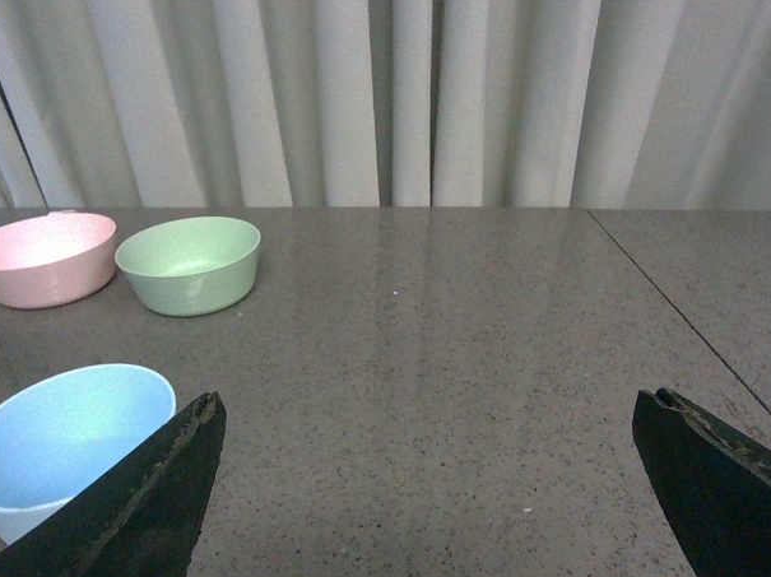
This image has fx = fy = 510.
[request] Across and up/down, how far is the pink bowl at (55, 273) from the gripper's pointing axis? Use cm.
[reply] Left 26.7 cm, down 12.4 cm
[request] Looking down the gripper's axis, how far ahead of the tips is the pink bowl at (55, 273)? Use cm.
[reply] 28.3 cm
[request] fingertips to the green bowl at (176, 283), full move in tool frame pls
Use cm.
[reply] Left 15.9 cm, down 11.9 cm, forward 25.9 cm
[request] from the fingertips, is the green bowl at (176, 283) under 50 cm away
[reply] Yes
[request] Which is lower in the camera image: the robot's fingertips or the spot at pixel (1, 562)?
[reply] The spot at pixel (1, 562)
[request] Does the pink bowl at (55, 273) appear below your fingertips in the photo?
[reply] No
